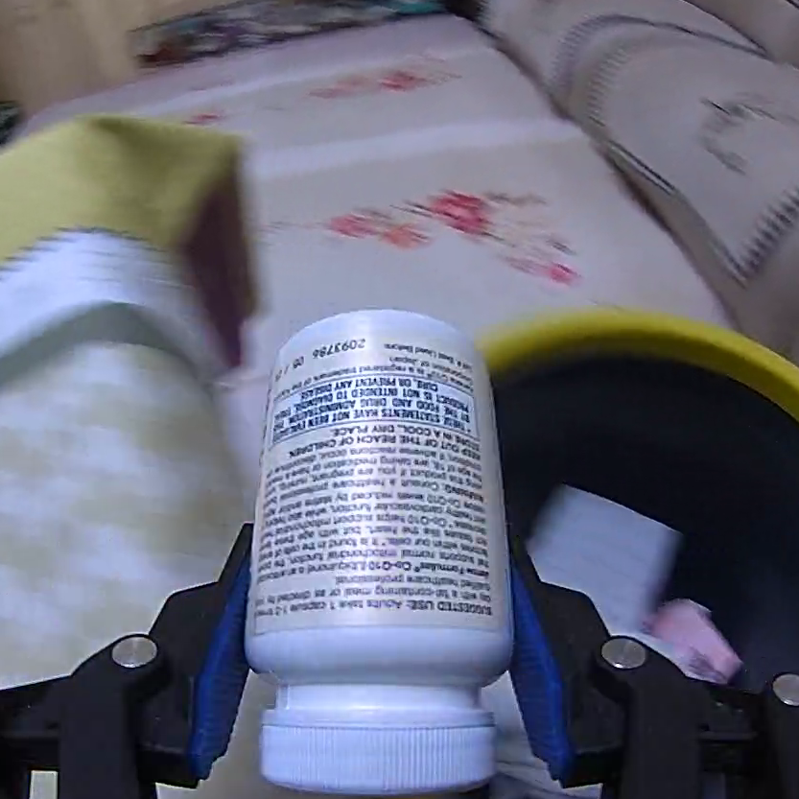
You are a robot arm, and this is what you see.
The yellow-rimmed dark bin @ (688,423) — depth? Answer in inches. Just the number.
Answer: 9.6
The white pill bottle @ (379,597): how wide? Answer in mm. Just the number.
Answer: 42
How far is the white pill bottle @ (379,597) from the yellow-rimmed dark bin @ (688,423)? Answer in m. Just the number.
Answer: 0.218
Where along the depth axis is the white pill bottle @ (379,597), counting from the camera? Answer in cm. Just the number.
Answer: 8.0
